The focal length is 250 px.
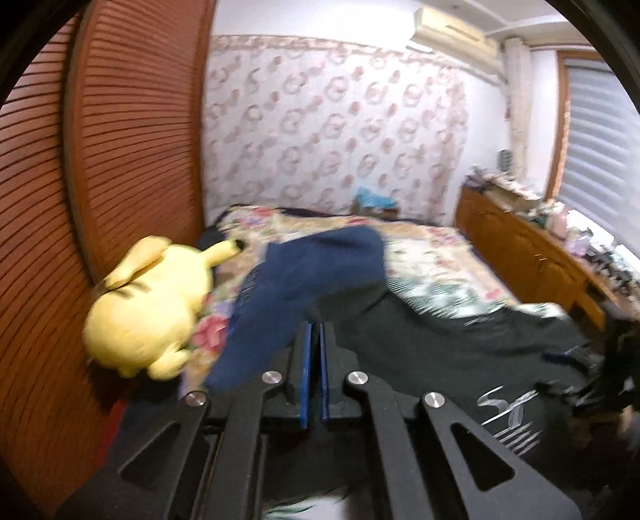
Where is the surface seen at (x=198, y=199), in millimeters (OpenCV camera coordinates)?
(-558, -310, 1018)

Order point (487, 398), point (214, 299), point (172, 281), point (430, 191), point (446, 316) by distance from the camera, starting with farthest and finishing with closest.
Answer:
point (430, 191), point (214, 299), point (172, 281), point (446, 316), point (487, 398)

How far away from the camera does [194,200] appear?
981mm

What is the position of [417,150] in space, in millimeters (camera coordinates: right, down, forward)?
(831, -969, 1776)

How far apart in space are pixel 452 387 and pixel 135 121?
0.881 m

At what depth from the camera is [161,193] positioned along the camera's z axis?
0.683 meters

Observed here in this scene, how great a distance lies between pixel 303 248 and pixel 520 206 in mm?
1855

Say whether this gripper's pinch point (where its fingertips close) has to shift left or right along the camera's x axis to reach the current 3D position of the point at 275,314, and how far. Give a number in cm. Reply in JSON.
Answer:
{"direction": "left", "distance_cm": 4.0}

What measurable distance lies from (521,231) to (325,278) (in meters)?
1.742

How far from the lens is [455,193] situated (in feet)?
6.579

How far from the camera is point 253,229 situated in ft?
3.719

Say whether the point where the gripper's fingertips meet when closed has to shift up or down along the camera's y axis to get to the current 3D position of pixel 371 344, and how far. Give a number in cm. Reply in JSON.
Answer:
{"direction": "down", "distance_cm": 3.2}

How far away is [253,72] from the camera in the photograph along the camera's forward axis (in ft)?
4.552

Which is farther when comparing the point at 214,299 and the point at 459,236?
the point at 459,236

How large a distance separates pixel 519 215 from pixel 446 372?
5.788 ft

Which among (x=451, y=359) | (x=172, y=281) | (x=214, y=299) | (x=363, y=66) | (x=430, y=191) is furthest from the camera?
(x=430, y=191)

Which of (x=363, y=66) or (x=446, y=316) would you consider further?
(x=363, y=66)

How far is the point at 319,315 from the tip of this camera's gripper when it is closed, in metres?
0.083

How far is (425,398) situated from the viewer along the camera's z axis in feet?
0.205

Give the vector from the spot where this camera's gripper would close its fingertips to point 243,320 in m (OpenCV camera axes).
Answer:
(-0.072, 0.018, 0.094)

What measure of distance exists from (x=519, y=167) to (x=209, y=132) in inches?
102.43

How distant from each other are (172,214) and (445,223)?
88.94 inches

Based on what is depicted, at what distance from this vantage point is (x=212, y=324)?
56.4cm

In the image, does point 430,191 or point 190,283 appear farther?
point 430,191

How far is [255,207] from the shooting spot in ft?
4.174

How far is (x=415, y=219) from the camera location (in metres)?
2.078

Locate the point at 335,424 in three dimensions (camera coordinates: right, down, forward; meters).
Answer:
(0.005, 0.048, 0.063)
